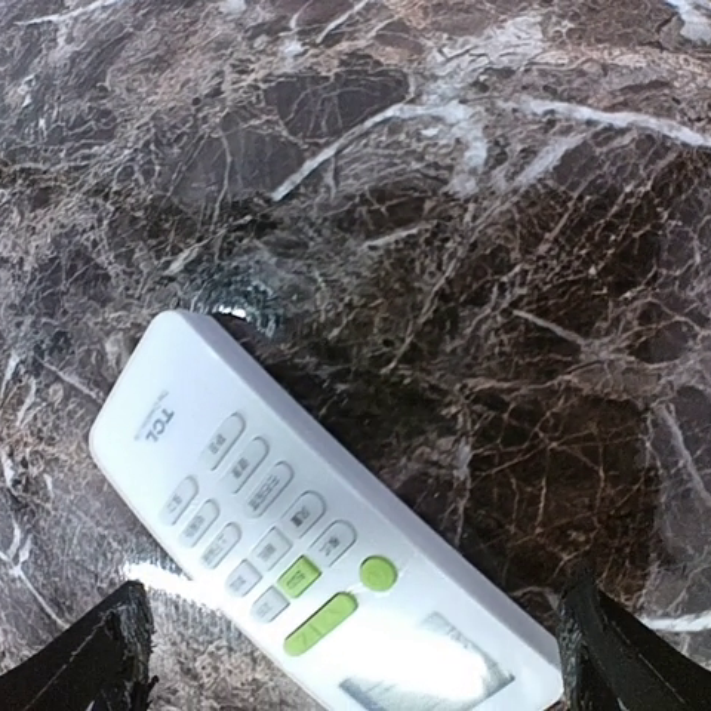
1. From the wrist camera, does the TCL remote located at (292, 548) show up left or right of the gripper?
Left
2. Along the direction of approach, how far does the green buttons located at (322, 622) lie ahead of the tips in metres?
About 0.010 meters
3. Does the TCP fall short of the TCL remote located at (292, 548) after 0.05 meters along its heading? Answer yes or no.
No
